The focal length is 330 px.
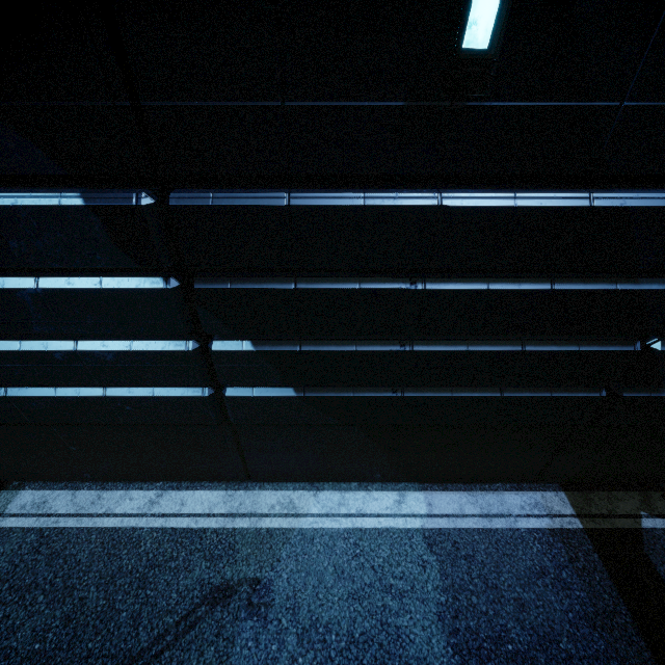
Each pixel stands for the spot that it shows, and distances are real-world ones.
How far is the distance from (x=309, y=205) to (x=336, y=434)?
4.13 metres

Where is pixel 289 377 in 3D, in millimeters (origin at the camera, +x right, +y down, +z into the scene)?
(-620, 649, 4777)

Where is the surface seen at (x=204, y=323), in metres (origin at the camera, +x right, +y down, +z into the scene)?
(-1.62, -0.11, 4.19)

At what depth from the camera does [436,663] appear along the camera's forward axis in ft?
16.1

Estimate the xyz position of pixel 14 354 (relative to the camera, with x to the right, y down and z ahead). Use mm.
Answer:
(-4321, 303, 4512)

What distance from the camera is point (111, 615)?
17.6ft

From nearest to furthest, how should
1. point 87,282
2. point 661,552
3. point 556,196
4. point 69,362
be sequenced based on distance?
point 556,196 → point 87,282 → point 69,362 → point 661,552

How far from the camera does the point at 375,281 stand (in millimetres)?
3871

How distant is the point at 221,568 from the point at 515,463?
5.84 metres

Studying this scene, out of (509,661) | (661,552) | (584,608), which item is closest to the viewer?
(509,661)

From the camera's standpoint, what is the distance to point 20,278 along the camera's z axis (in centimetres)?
388

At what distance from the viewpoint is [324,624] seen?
5262 mm

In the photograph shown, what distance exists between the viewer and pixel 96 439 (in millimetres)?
6074

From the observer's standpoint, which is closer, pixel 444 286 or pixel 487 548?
pixel 444 286

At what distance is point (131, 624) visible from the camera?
5.26 meters

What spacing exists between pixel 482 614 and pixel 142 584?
5673 mm

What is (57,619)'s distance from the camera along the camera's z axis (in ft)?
17.4

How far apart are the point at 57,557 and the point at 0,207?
6.17 m

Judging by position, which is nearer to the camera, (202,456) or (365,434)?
(365,434)

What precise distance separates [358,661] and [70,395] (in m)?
5.87

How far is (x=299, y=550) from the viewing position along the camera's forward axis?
6082 mm

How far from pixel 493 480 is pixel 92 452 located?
8007 millimetres

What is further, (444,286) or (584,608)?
(584,608)
